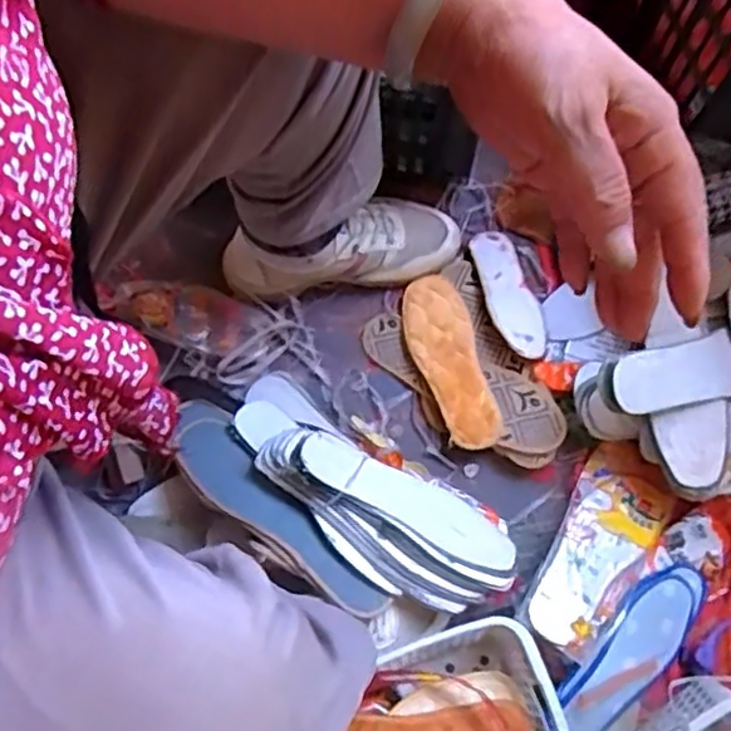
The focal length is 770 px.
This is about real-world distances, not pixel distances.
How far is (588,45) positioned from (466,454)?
0.542m

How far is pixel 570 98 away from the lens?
27.3 centimetres

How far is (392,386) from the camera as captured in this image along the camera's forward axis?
0.803m

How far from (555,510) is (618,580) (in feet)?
0.303

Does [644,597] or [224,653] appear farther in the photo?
[644,597]

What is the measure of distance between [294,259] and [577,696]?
47.5 centimetres

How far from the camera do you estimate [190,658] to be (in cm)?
30.7

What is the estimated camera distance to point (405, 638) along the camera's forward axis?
699 mm

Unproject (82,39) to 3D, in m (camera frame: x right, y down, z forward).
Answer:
(-0.142, -0.164, 0.389)

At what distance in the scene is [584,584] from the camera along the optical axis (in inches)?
28.09

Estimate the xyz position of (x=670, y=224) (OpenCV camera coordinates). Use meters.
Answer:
(0.117, -0.054, 0.296)

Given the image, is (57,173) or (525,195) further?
(525,195)

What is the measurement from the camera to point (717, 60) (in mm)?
702

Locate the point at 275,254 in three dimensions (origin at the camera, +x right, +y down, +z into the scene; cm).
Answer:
(-8.7, -10.8, 74.9)

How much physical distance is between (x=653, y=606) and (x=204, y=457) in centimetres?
44.8

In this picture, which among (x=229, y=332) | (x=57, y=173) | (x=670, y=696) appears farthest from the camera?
(x=229, y=332)

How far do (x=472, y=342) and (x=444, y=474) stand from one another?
13.7 centimetres

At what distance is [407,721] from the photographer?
674 millimetres

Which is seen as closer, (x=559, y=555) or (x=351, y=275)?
(x=559, y=555)

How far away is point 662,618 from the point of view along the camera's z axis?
2.376ft

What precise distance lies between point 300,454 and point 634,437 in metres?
0.329

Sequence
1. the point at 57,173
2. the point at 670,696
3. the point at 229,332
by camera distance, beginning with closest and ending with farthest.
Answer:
the point at 57,173 < the point at 670,696 < the point at 229,332

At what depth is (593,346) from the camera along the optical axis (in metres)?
0.799
